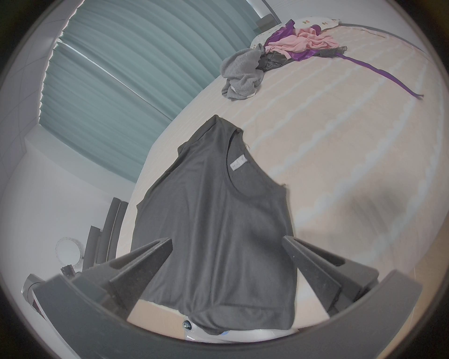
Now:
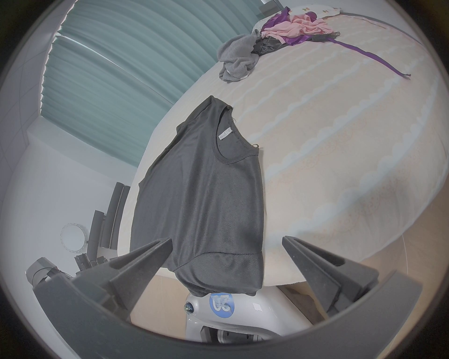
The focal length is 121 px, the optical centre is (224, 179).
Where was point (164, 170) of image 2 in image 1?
[165, 196]
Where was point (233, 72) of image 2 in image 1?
[239, 89]
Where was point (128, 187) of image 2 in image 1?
[125, 203]
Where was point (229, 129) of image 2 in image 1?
[243, 157]
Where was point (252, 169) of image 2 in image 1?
[279, 213]
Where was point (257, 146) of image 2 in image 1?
[282, 184]
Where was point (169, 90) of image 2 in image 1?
[167, 106]
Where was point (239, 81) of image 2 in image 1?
[245, 99]
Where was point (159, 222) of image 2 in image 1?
hidden
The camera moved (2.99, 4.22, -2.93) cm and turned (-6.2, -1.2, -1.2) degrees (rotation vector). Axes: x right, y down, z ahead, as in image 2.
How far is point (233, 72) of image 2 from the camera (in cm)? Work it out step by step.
Same point in image 1: (239, 89)
Lens distortion: too large to triangulate
Estimated depth ≈ 30.7 cm
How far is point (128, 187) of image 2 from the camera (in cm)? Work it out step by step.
Same point in image 1: (125, 203)
Lens distortion: too large to triangulate
Estimated depth ≈ 197.3 cm
